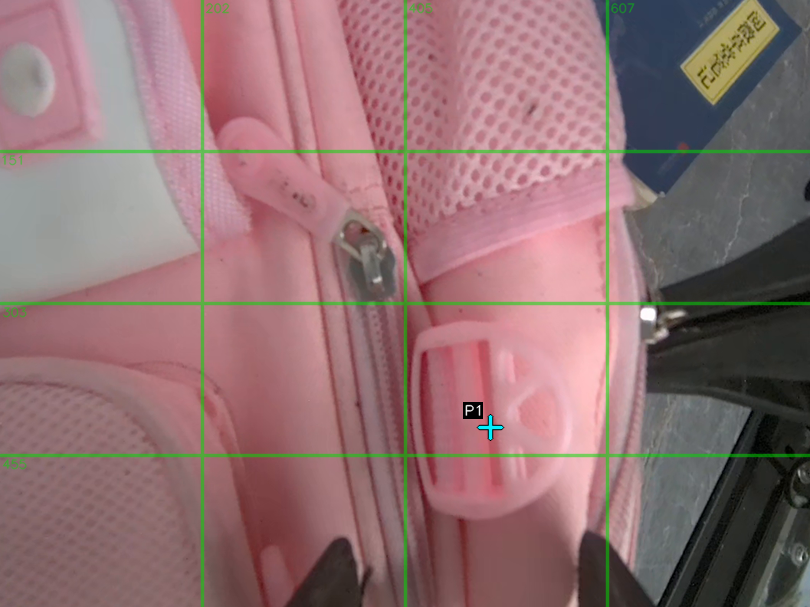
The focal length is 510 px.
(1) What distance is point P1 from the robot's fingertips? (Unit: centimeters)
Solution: 2.3 centimeters
